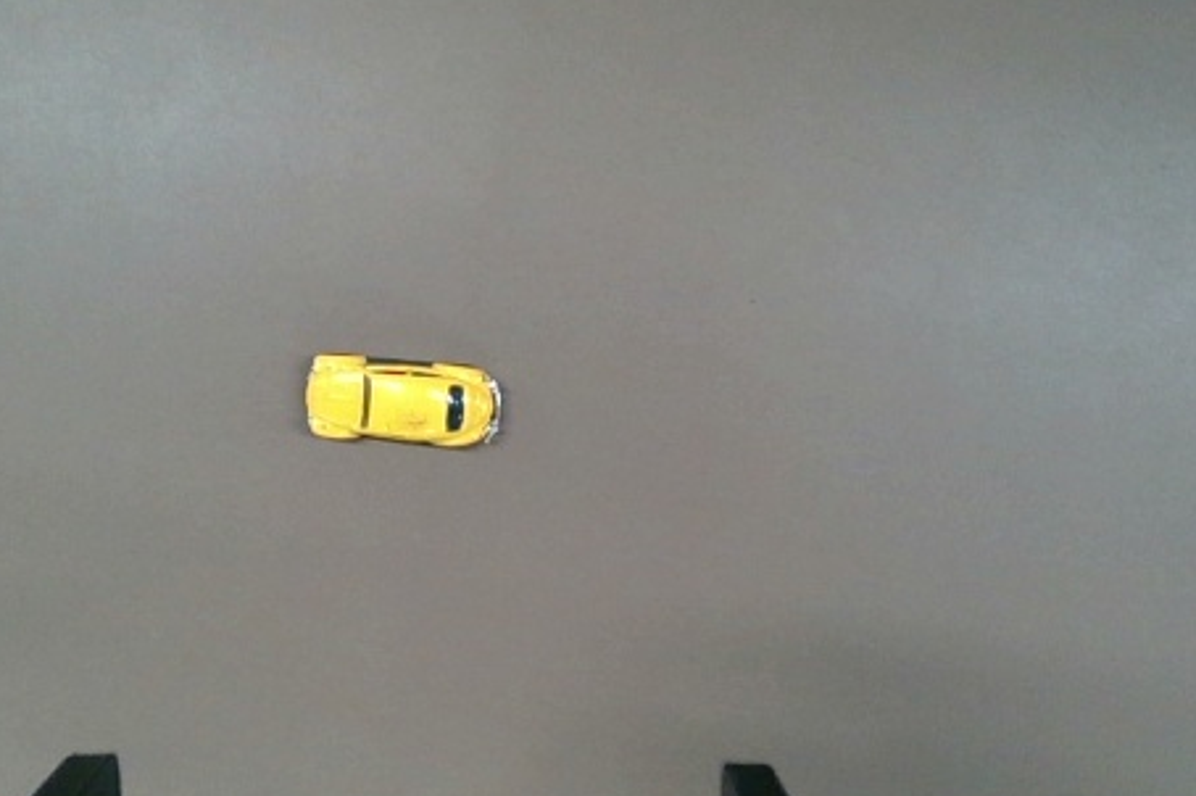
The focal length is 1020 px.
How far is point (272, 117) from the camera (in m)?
0.581
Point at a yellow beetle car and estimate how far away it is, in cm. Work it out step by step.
Pixel: (364, 396)
Edges: (306, 394), (497, 407)
Apparent span = √((497 − 306)² + (407 − 394)²) = 191 px
True span ≈ 10.7 cm
Distance = focal length × true span / apparent span = 1020 × 10.7 / 191 = 57.1 cm
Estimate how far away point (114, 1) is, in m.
0.576
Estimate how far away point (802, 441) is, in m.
0.593
